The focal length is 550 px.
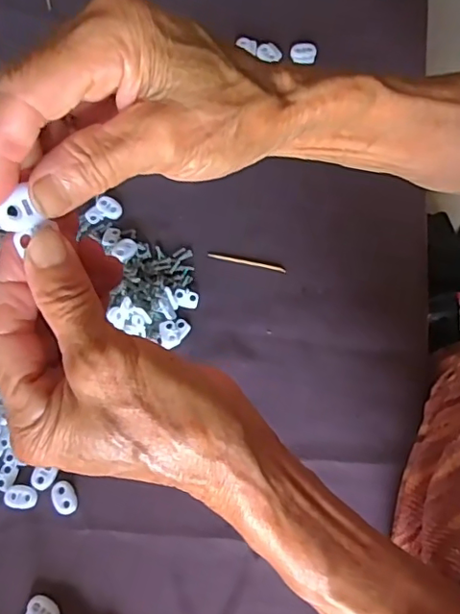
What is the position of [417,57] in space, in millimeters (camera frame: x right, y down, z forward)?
(163, -217, 501)

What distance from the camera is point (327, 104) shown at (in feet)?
0.756

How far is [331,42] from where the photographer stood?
507 mm

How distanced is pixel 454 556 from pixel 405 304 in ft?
0.585

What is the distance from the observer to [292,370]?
40.9 cm

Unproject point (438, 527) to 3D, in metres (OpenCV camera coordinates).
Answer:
(0.126, 0.134, 0.327)

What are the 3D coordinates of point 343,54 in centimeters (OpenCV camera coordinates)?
(9.9, -22.1, 50.3)

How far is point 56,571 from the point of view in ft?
1.177

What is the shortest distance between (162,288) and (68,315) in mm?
226

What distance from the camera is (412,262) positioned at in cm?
41.9

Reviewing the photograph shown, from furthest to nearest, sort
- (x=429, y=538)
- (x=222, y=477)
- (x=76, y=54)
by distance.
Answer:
(x=429, y=538) > (x=222, y=477) > (x=76, y=54)

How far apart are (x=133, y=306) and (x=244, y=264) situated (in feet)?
0.312

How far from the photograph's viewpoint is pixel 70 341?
0.191 meters

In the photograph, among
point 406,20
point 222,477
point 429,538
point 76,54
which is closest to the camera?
point 76,54

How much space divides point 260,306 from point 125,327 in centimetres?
10.6

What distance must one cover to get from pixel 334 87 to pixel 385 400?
24.4 centimetres

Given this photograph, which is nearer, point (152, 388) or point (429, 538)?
point (152, 388)

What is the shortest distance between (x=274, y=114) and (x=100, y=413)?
0.412 ft

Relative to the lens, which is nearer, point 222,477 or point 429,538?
point 222,477

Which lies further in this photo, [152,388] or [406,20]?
[406,20]

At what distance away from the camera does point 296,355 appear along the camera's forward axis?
413 millimetres

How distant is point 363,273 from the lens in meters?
0.426

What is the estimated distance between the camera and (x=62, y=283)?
7.71 inches
